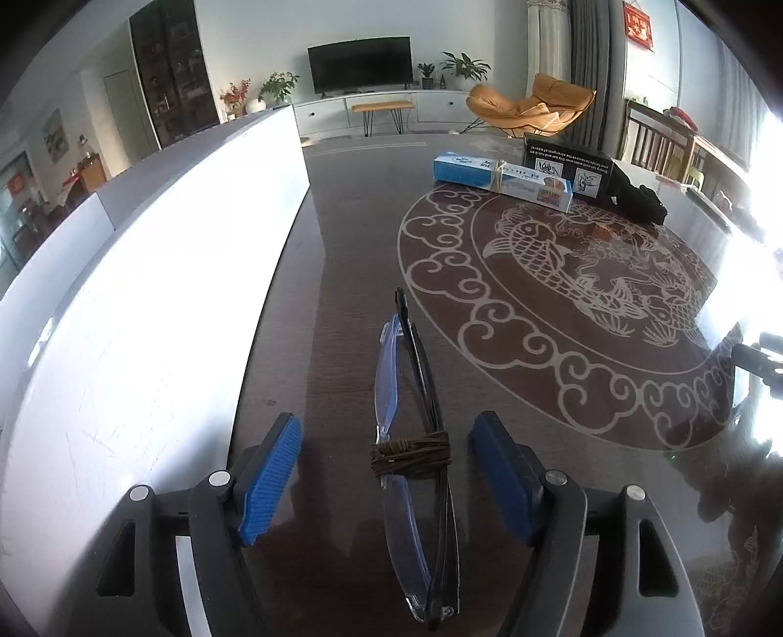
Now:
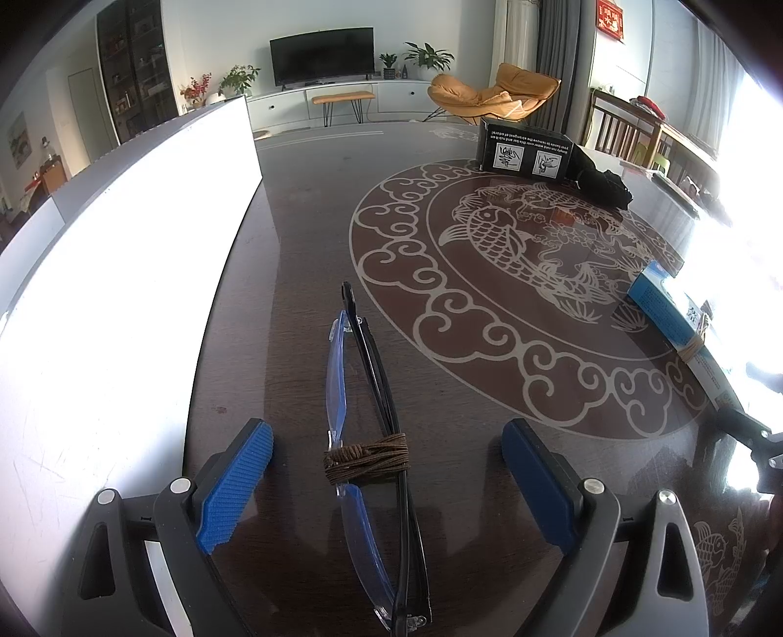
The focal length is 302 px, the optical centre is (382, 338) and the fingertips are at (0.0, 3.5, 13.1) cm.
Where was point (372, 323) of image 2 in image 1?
[420, 328]
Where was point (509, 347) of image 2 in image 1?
[547, 356]
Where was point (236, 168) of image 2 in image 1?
[287, 175]
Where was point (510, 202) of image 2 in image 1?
[550, 216]
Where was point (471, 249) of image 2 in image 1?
[513, 261]
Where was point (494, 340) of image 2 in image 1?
[533, 349]
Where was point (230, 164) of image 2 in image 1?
[280, 171]
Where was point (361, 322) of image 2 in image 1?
[411, 327]
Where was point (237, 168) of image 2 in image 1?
[287, 175]
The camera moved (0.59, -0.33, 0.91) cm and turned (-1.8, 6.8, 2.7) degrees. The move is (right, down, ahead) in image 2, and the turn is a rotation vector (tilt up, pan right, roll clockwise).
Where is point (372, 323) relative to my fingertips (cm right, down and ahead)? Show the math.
Match in image 1: (420, 328)
Lens distortion: too large to triangulate
Estimated depth: about 15.8 cm
Right of the camera = (x - centre x) * depth / focal length = (372 - 382) * 15.8 / 302 = -0.5 cm
Down from the camera = (y - centre y) * depth / focal length = (323 - 338) * 15.8 / 302 = -0.8 cm
Offset = (right, down, depth) - fingertips = (-0.5, -0.8, 15.8) - (0.0, 3.5, 13.1) = (-0.5, -4.3, 2.7) cm
Between the fingers? no
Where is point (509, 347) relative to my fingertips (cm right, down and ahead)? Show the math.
Match in image 1: (547, 356)
Lens distortion: too large to triangulate
Estimated depth: about 14.7 cm
Right of the camera: about 6.6 cm
Down from the camera: about 0.4 cm
Offset = (right, down, depth) - fingertips = (6.6, 0.4, 14.7) - (0.0, 3.5, 13.1) = (6.6, -3.1, 1.6) cm
Between the fingers? no
